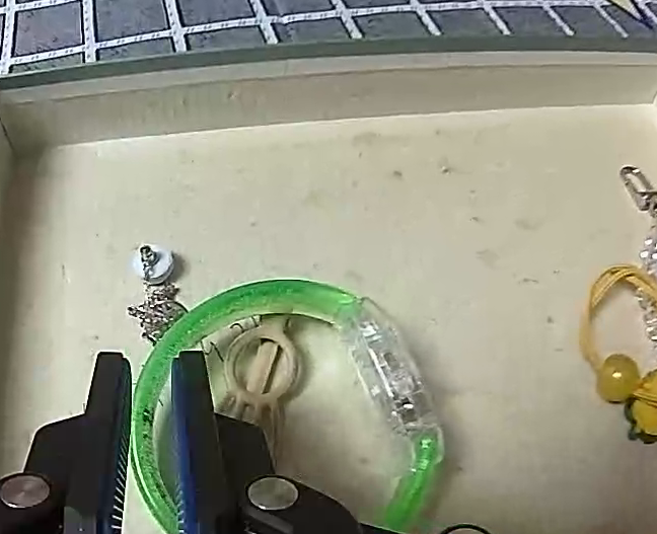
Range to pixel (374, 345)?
15.2 cm.
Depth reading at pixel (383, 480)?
15.6 cm.
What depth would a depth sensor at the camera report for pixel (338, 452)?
15.9 cm.
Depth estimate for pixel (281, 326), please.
16.8 cm.
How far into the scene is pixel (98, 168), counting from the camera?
20.3 cm.
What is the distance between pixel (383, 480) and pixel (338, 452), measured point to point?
1.4 cm.
